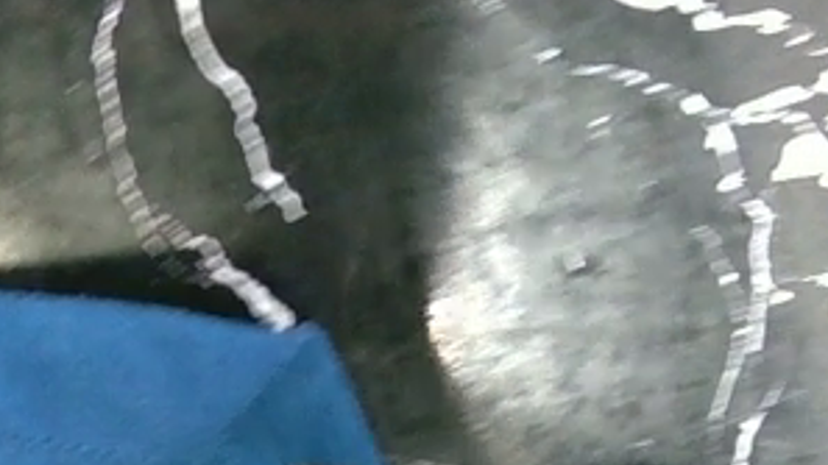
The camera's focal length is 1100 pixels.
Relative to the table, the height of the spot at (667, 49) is 0 cm.
